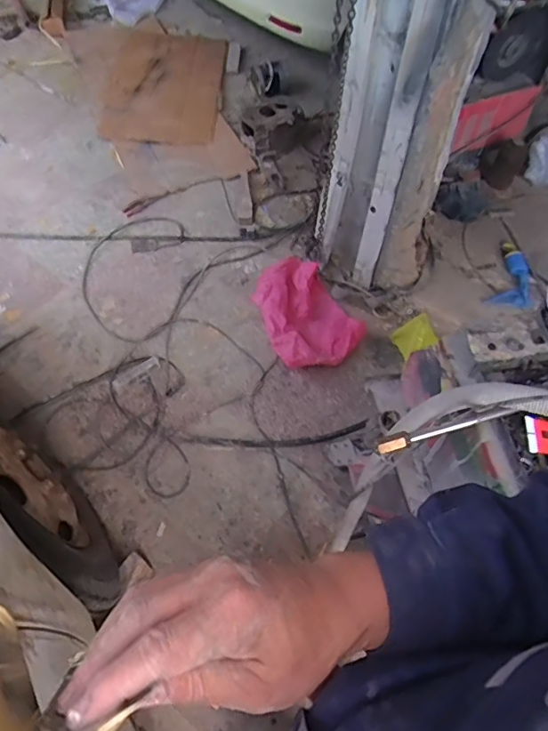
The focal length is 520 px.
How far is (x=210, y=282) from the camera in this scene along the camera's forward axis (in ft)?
6.575

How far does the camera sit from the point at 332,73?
4.943ft

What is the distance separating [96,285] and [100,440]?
2.206 ft

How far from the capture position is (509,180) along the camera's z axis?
7.779ft

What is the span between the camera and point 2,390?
1737 millimetres

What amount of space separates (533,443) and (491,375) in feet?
0.427

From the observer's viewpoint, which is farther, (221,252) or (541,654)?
(221,252)

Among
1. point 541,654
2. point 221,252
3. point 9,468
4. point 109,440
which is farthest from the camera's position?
point 221,252

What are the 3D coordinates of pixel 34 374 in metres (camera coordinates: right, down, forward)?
(-0.823, 0.032, 1.774)

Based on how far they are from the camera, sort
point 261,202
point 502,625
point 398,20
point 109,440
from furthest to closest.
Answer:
point 261,202, point 109,440, point 398,20, point 502,625

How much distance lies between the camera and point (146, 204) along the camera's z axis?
223.4cm

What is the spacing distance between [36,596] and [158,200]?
1841mm

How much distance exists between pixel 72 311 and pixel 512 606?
6.034 feet

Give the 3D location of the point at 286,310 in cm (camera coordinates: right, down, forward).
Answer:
(4.4, -19.9, 187.8)

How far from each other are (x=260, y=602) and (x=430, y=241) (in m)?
2.024

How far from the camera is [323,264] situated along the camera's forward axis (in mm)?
2020

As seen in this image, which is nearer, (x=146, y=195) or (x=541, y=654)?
(x=541, y=654)

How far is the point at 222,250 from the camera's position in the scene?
6.863 ft

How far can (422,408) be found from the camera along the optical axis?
866mm

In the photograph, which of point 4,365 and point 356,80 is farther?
point 4,365

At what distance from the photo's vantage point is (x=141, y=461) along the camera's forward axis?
1.607 m

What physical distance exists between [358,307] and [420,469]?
0.977 meters

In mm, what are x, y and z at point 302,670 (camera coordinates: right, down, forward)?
(16, 174, 295)
